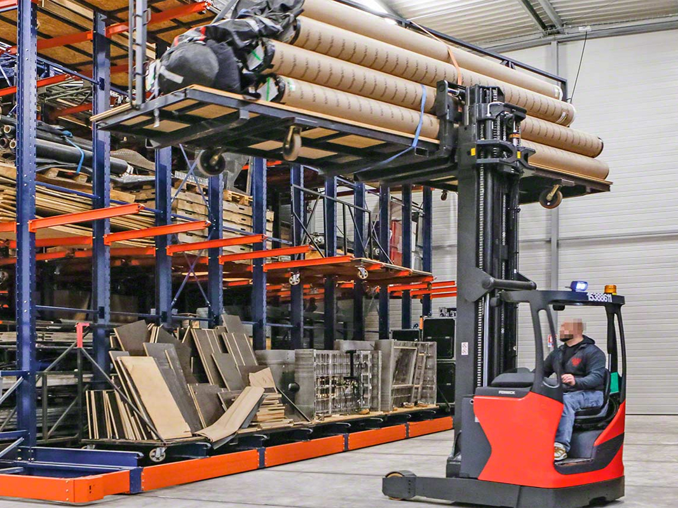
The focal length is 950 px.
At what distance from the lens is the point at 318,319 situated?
2046 cm

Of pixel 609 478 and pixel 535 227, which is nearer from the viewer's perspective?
pixel 609 478

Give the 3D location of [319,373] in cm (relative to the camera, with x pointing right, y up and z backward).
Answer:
(-27, -171, -1363)

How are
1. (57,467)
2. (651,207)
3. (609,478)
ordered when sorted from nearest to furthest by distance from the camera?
(609,478), (57,467), (651,207)

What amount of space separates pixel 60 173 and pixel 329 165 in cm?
489

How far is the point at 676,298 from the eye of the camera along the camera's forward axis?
2005 centimetres

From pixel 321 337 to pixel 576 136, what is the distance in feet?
53.2

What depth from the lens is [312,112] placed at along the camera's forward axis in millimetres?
7583

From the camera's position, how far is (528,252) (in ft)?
72.0

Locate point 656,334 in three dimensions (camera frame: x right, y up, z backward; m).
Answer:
(6.83, -1.75, -20.18)

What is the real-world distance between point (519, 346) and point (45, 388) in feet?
43.0

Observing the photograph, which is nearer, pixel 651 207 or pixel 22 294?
pixel 22 294

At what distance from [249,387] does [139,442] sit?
2323 millimetres

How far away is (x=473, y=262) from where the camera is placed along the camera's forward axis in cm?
866

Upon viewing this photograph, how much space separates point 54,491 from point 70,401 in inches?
104

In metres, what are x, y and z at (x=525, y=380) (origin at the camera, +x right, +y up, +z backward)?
(1.61, -1.08, -8.10)

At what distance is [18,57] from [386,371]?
7.77 metres

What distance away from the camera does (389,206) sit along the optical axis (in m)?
19.8

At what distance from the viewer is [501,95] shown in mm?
8794

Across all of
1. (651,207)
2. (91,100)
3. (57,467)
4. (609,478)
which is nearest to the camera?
(609,478)

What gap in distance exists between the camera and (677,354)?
1992 centimetres

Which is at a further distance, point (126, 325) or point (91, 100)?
point (91, 100)

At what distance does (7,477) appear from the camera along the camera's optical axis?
31.1 feet
